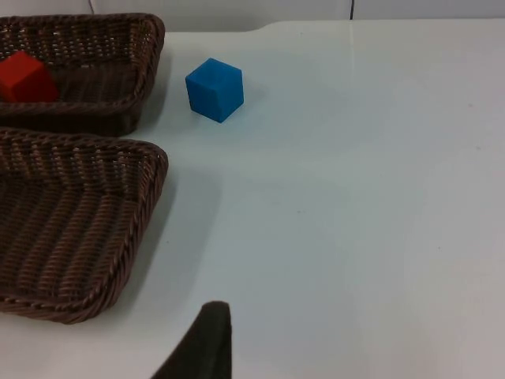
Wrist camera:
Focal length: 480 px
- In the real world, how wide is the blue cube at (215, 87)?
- 78 millimeters
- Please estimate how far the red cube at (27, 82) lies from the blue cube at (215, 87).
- 217 millimeters
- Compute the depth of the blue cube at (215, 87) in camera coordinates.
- 554 millimeters
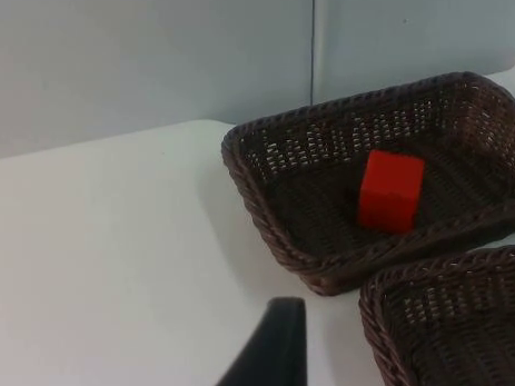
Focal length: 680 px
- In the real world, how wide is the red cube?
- 47 millimeters
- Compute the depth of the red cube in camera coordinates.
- 566 millimeters
